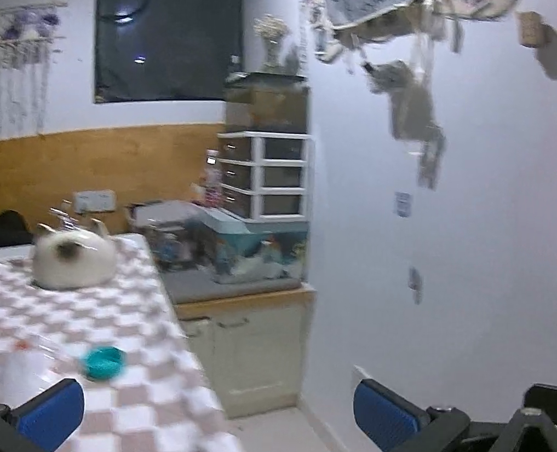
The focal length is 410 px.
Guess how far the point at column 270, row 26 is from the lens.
1.297 metres.
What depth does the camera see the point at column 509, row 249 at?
0.687 metres.
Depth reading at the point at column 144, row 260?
0.824 metres.
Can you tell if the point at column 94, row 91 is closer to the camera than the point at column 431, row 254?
Nope.
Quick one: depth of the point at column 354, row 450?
1.164 metres.
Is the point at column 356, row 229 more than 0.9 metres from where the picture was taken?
Yep.
